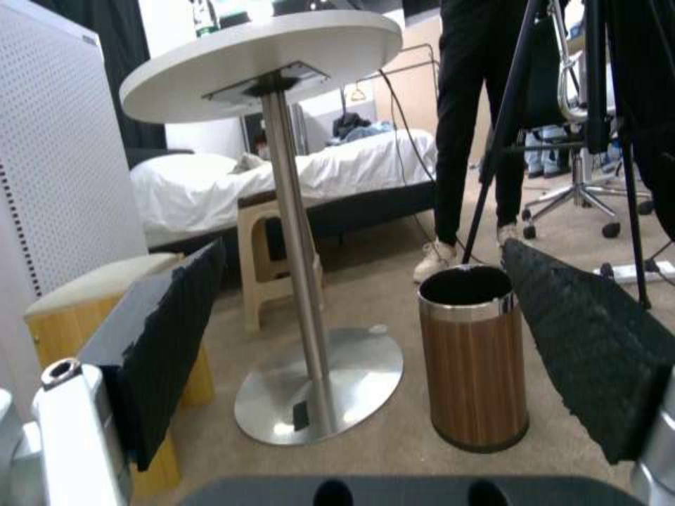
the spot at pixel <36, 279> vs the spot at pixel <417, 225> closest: spot at pixel <36, 279>
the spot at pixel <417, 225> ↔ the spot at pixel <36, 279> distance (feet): 7.3
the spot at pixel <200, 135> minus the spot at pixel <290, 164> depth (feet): 8.7
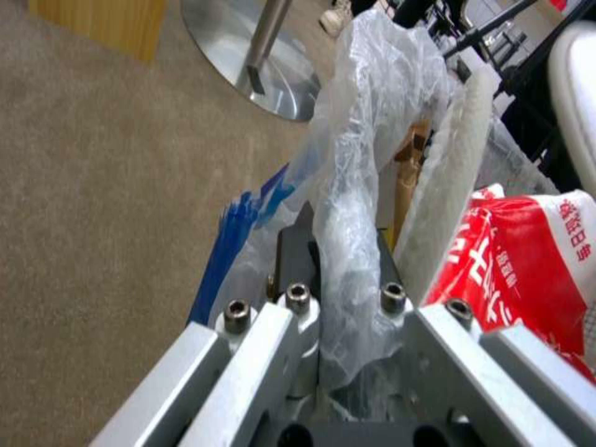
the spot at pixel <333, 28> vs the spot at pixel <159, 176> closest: spot at pixel <159, 176>
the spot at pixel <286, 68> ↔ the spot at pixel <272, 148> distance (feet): 1.3
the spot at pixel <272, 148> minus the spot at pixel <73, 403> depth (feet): 1.7
